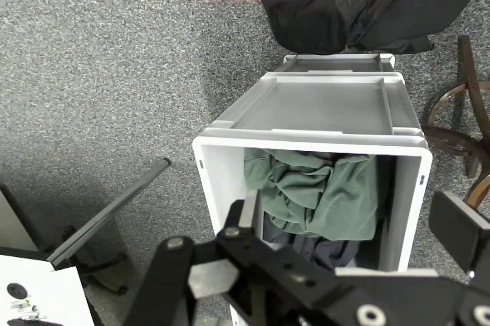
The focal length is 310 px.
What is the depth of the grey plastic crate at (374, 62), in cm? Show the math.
True size ≈ 37.6 cm
Opposite edges: (283, 63), (394, 62)
Size in the image = sqrt((394 - 283)^2 + (63 - 62)^2) = 111 px
Distance from the camera = focal length * true size / size in the image = 310 * 37.6 / 111 = 105.0 cm
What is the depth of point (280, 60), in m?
1.177
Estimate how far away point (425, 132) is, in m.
1.072
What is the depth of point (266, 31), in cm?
113.6
